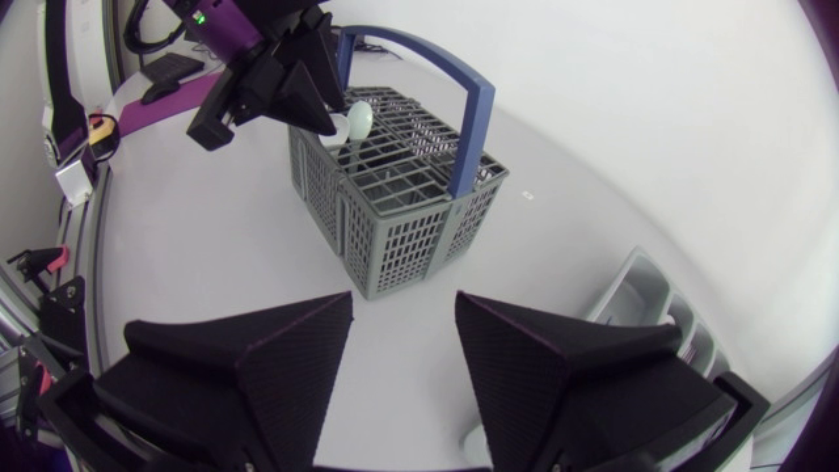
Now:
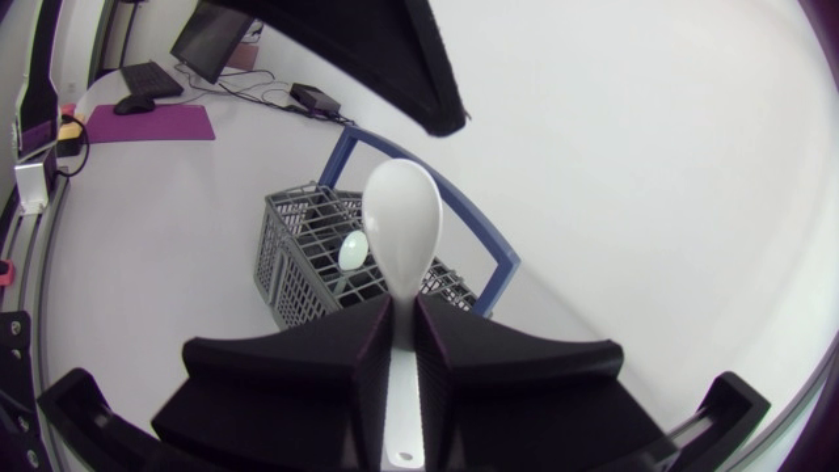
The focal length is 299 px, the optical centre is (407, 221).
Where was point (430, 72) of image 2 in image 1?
moved
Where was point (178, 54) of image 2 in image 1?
[192, 37]
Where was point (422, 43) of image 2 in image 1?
moved
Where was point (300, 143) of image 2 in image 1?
hidden
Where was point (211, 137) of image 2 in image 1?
hidden
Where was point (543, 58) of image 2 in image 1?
out of view
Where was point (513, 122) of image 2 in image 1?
[532, 7]
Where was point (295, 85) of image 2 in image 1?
hidden
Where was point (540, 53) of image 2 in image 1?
out of view
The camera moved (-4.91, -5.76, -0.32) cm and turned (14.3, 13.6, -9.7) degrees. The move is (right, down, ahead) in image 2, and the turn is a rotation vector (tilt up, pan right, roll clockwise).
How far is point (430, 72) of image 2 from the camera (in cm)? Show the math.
Match in image 1: it moved, so can't triangulate
Depth by eye ≈ 8.4 cm
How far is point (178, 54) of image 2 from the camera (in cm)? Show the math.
Match in image 1: (192, 37)
Lens distortion: too large to triangulate
Depth by eye ≈ 79.8 cm
